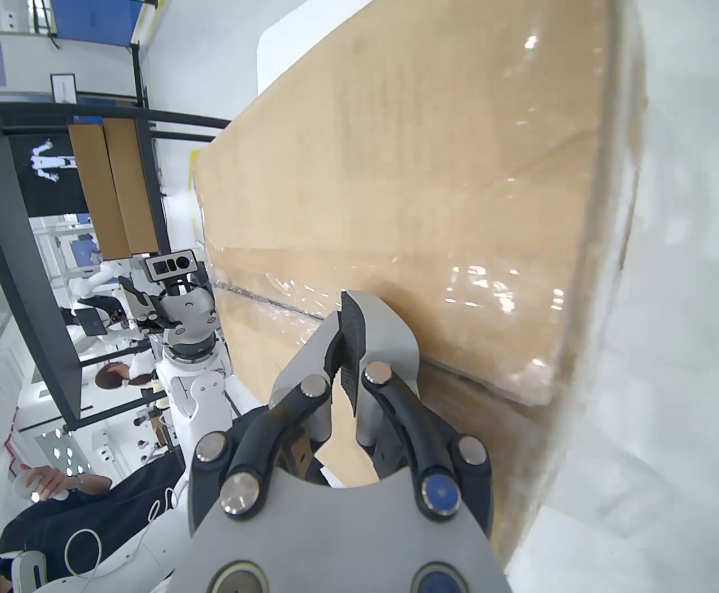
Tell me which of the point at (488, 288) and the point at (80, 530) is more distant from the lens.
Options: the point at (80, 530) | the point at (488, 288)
the point at (80, 530)
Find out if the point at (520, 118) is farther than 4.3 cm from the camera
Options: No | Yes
Yes
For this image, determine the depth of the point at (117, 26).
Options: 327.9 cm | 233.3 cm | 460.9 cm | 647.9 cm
233.3 cm
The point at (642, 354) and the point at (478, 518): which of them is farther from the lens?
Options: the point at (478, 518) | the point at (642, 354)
the point at (642, 354)
